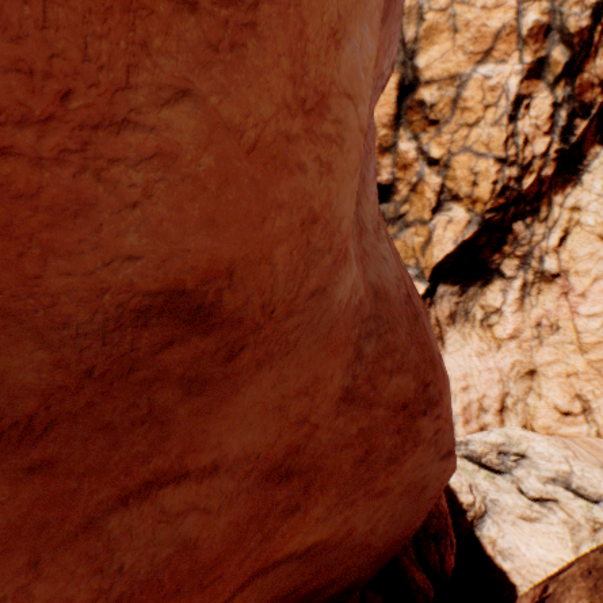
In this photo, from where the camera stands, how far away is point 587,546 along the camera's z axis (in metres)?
15.3

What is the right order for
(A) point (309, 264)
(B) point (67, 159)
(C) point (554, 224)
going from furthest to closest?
(C) point (554, 224), (A) point (309, 264), (B) point (67, 159)

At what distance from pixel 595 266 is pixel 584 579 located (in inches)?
777

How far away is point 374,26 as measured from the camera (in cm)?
191

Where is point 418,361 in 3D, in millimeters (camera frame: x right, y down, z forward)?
(1008, 531, 3969)

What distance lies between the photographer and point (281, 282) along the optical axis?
79.8 inches

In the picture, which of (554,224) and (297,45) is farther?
(554,224)

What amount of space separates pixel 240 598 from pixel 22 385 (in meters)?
2.30

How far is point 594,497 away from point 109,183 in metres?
18.9

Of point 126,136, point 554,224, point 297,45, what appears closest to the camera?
point 126,136

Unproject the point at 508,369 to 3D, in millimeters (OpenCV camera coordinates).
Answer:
(8890, 2971, 19960)

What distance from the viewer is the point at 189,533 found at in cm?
205

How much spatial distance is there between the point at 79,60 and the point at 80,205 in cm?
38

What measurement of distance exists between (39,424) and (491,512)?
1853 cm

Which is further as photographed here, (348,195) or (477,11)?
(477,11)

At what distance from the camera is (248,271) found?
1.81 m

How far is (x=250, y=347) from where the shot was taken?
2.06m

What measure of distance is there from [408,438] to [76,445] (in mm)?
3071

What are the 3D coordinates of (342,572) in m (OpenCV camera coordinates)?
(0.36, 2.50, 4.02)

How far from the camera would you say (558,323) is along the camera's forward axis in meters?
20.4

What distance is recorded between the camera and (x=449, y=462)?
4778mm

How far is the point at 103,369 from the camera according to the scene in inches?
61.1
